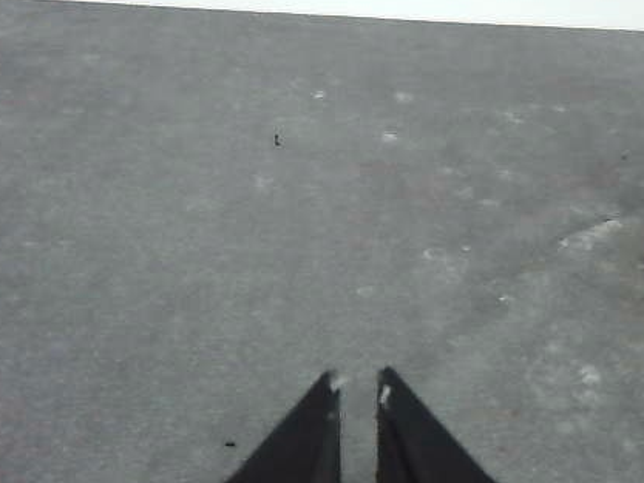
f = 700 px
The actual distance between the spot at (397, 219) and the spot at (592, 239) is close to 11 cm.
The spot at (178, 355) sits 30 cm from the camera.
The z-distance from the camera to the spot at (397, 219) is 39 cm.
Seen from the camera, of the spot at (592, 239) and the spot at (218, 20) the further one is the spot at (218, 20).
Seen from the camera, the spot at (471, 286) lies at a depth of 34 cm.
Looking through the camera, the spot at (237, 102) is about 52 cm away.
